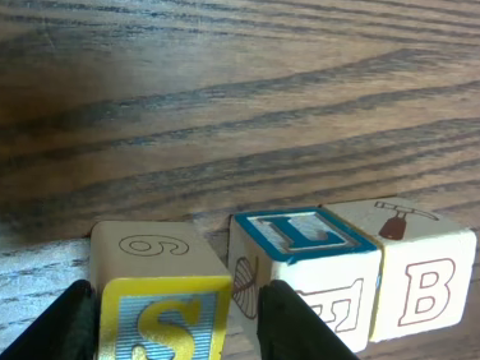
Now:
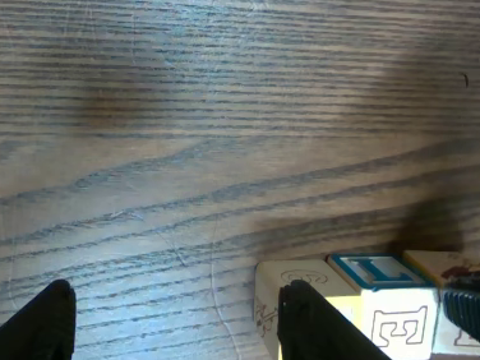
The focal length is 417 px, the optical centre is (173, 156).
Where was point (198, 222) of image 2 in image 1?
[35, 162]
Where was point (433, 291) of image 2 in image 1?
[372, 256]
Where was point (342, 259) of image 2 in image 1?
[250, 219]
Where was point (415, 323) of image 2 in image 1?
[347, 303]
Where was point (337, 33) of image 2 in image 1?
out of view
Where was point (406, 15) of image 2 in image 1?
out of view
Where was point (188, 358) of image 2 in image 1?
out of view
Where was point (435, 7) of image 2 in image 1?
out of view
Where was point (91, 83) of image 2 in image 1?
out of view
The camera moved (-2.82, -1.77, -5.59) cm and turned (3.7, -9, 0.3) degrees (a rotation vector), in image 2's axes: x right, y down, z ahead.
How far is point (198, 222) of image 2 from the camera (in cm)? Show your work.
In image 1: (35, 162)
Lens distortion: small
Corrected for the turn = (35, 162) rotated by (-3.7, 9, -0.3) degrees = (104, 189)
Disparity in x = 104 - 198 = -94 px
Pixels from centre = 104 - 173 = -69 px
Depth = (focal length × move right - pixels from centre × move ahead) / disparity = (417 × (-2.82) - (-69) × (-5.59)) / (-94) = (-1175.94 - 385.71) / (-94) = -1561.65 / (-94) = 16.6 cm
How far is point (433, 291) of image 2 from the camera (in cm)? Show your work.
In image 1: (372, 256)
Lens distortion: small
Corrected for the turn = (372, 256) rotated by (-3.7, 9, -0.3) degrees = (465, 295)
Disparity in x = 465 - 433 = 32 px
Pixels from centre = 465 - 173 = 292 px
Depth = (focal length × move right - pixels from centre × move ahead) / disparity = (417 × (-2.82) - 292 × (-5.59)) / 32 = (-1175.94 - (-1632.28)) / 32 = 456.34 / 32 = 14.3 cm
